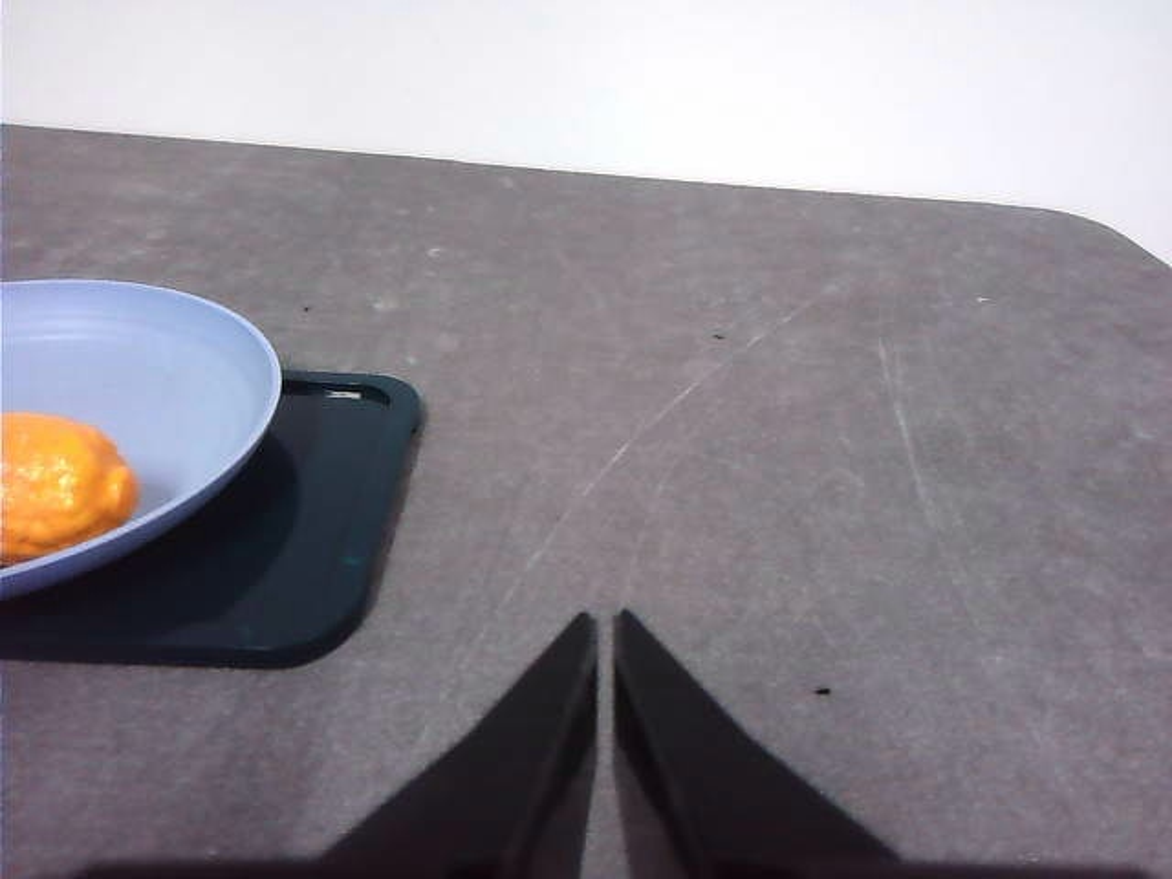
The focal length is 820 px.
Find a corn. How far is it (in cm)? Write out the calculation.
Pixel: (57, 488)
Endpoints: (69, 420), (69, 546)
Size in pixels = 546 - 420 = 126 px
Physical size ~ 4.1 cm
Distance = focal length * physical size / size in pixels = 820 * 4.1 / 126 = 26.7 cm
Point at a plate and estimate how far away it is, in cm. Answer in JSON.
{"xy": [149, 376], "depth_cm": 35.9}
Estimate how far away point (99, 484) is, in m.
0.255
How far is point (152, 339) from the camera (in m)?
0.372
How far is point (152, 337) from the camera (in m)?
0.373
